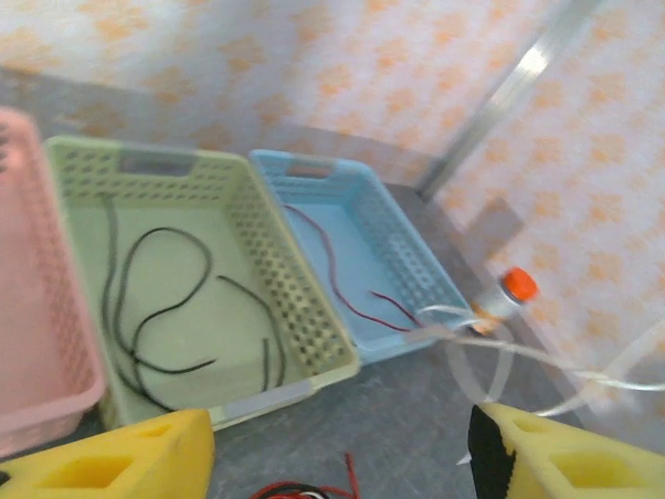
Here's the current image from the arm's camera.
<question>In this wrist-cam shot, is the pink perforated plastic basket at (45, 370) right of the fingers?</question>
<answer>no</answer>
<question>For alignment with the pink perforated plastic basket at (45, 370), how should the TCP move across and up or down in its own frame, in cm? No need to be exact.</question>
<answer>left: 23 cm, then down: 15 cm</answer>
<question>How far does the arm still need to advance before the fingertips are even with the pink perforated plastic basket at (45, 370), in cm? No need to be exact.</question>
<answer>20 cm</answer>
